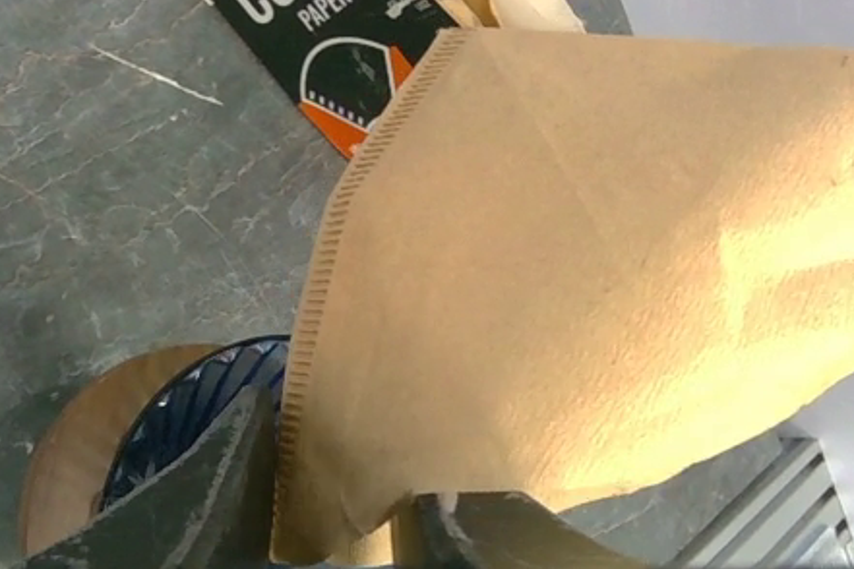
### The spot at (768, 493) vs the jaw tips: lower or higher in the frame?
Lower

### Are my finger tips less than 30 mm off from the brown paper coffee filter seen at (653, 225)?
Nope

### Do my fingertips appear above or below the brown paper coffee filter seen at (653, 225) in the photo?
Below

